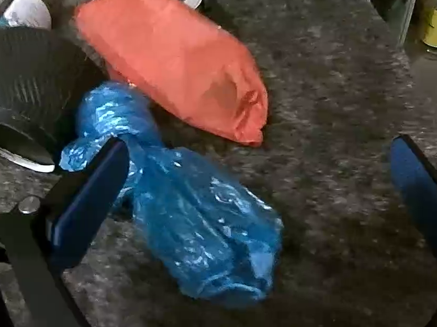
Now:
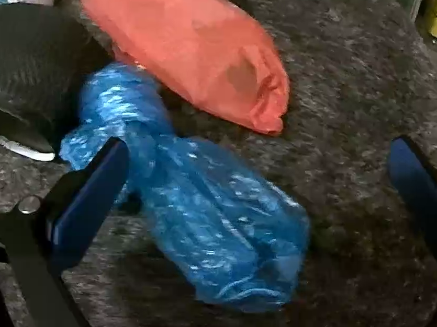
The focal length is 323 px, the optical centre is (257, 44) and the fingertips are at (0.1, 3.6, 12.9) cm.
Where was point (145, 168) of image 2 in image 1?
[135, 175]
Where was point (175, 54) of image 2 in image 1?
[163, 72]
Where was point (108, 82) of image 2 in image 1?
[102, 99]
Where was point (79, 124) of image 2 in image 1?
[77, 137]
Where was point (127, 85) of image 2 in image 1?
[120, 101]
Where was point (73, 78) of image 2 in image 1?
[71, 96]
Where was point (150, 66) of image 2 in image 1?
[141, 83]
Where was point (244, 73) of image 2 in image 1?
[226, 89]
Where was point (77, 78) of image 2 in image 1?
[74, 95]
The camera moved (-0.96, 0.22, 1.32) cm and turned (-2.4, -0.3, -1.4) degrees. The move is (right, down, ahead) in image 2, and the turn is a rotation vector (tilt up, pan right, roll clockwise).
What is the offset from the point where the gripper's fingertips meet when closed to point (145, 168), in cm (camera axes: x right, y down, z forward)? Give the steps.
In image 1: (135, 175)
Lens distortion: too large to triangulate
Estimated depth ≈ 11.1 cm
Right of the camera ≈ -4.3 cm
Down from the camera ≈ 4.7 cm
Offset = (right, down, depth) - fingertips = (-4.3, 4.7, 11.1) - (0.1, 3.6, 12.9) = (-4.4, 1.1, -1.8) cm
Between the fingers? maybe
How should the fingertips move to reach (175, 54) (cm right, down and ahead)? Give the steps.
In image 1: (163, 72)
Lens distortion: too large to triangulate
Estimated depth ≈ 16.9 cm
Right of the camera = (x - centre x) · depth / focal length = (175 - 257) · 16.9 / 323 = -4.3 cm
Down from the camera = (y - centre y) · depth / focal length = (54 - 44) · 16.9 / 323 = 0.5 cm
Offset = (right, down, depth) - fingertips = (-4.3, 0.5, 16.9) - (0.1, 3.6, 12.9) = (-4.4, -3.1, 4.0) cm
Between the fingers? no
